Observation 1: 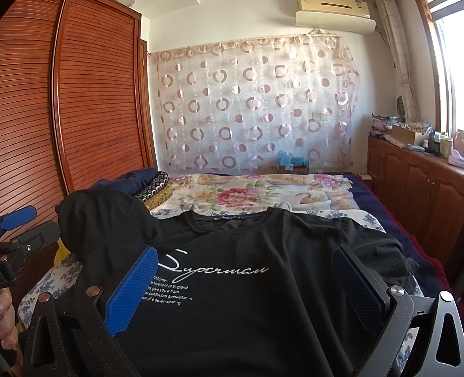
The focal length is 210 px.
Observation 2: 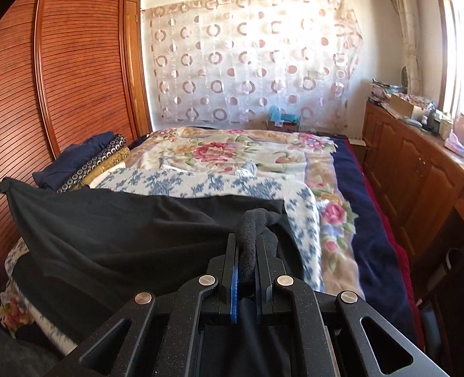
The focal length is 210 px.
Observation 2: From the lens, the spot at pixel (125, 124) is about 4 ft away.
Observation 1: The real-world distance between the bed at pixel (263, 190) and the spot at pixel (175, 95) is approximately 5 ft.
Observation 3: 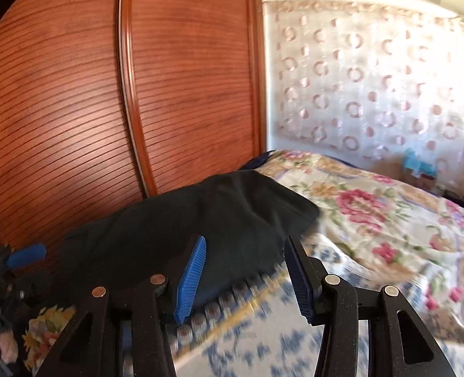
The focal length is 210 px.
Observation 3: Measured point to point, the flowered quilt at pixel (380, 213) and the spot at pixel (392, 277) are 1 ft apart.
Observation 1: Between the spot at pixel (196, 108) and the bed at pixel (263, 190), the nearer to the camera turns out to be the bed at pixel (263, 190).
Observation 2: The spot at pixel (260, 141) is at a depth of 4 ft.
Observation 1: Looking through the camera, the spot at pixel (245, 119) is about 7 ft away.
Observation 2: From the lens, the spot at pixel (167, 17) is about 5 ft away.
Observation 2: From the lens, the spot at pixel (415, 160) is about 3 ft away.
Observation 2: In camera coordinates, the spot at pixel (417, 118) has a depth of 3 ft.
